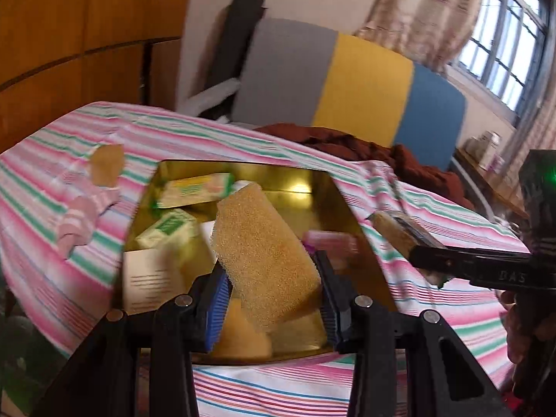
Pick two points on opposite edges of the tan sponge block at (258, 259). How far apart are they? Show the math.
Actual span ≈ 3.3 cm
Edges: (229, 277), (297, 236)
Span in pixels = sqrt((297 - 229)^2 + (277 - 236)^2) = 79 px
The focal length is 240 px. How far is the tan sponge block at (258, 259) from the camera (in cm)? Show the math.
Distance = focal length * actual span / span in pixels = 240 * 3.3 / 79 = 10.0 cm
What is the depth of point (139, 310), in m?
0.148
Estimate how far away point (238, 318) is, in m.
0.180
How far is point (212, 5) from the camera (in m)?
0.989
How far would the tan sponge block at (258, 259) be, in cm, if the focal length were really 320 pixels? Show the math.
Distance = focal length * actual span / span in pixels = 320 * 3.3 / 79 = 13.4 cm
